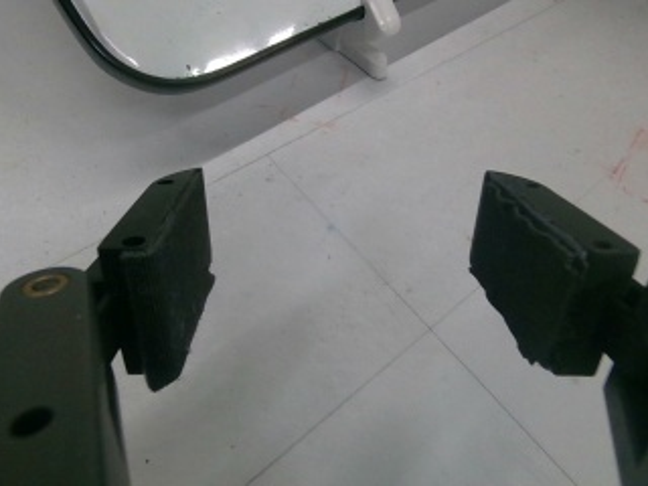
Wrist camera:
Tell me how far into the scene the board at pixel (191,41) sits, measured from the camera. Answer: About 0.152 meters
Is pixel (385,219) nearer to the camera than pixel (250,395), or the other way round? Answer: Pixel (250,395)
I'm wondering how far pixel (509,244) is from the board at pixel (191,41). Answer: About 0.126 meters
